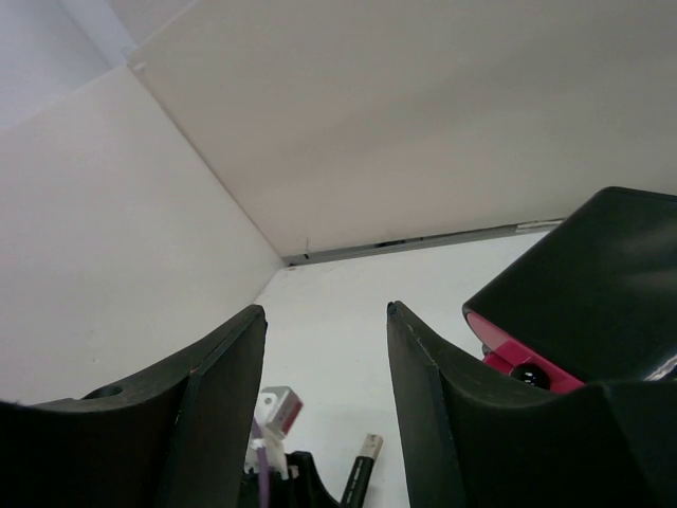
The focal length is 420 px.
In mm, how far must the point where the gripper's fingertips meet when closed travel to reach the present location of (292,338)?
687

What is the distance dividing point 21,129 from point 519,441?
89.8 centimetres

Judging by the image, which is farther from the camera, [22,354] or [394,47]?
[22,354]

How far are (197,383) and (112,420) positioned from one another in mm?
30

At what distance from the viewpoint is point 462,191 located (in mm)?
748

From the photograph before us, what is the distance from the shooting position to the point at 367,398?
59.4 centimetres

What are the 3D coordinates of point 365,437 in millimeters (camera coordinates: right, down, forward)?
(33, 236, 544)

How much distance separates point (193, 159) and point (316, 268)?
1.238 ft

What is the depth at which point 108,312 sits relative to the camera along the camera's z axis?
0.78m

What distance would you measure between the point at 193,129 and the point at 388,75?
0.48m

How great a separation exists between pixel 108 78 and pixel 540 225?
864mm

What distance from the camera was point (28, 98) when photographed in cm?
76.9

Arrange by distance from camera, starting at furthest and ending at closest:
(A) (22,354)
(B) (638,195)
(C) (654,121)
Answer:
(A) (22,354)
(C) (654,121)
(B) (638,195)

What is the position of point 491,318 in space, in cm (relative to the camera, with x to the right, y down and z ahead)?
(12.9, 5.2, 35.7)

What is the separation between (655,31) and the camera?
19.18 inches

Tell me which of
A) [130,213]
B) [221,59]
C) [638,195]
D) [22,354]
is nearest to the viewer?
[638,195]

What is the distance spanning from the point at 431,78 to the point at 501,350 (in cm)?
44.7

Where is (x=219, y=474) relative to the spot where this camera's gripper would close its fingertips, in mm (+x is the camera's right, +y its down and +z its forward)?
(-21, 28, -59)

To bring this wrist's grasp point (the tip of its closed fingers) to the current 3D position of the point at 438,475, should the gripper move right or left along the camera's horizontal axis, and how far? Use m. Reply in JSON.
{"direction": "right", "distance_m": 0.022}

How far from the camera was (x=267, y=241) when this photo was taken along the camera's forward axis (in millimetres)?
1089

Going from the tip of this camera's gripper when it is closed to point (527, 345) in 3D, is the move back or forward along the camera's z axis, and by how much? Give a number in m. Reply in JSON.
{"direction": "forward", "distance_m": 0.168}

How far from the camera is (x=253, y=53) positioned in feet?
2.42

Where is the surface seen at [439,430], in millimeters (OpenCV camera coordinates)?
(17, 30, 72)

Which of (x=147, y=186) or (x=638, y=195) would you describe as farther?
(x=147, y=186)

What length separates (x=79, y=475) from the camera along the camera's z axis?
4.9cm

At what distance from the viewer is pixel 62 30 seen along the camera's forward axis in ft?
2.74

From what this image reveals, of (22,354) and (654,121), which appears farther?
(22,354)
